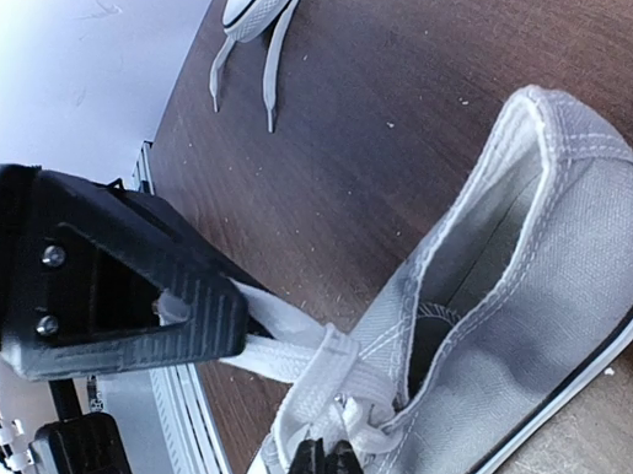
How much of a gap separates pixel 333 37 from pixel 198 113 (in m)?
0.262

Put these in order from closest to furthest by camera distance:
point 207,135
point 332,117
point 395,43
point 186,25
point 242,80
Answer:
point 395,43, point 332,117, point 242,80, point 207,135, point 186,25

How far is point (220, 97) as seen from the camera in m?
0.428

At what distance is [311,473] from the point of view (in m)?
0.075

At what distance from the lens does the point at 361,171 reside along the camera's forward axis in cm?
23.0

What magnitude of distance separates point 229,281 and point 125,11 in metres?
0.638

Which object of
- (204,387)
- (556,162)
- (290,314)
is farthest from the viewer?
(204,387)

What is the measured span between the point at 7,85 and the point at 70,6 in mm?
172

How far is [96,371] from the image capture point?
104mm

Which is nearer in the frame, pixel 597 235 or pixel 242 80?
pixel 597 235

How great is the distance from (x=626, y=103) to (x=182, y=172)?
46.7 centimetres

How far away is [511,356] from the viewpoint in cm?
11.0

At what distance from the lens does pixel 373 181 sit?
8.76 inches

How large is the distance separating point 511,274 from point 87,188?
123mm

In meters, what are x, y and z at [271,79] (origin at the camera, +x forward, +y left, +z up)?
(0.328, 0.038, 0.131)

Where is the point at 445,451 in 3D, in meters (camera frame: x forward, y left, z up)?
(0.124, -0.044, -0.073)

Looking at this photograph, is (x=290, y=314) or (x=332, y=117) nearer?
(x=290, y=314)

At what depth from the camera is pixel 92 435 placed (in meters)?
0.132

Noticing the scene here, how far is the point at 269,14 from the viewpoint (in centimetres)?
32.5

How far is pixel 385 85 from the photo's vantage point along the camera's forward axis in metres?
0.224

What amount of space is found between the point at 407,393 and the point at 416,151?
12.4cm

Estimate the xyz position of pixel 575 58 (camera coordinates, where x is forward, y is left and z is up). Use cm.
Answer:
(13.5, -10.4, 7.2)

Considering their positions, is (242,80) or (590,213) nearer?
(590,213)
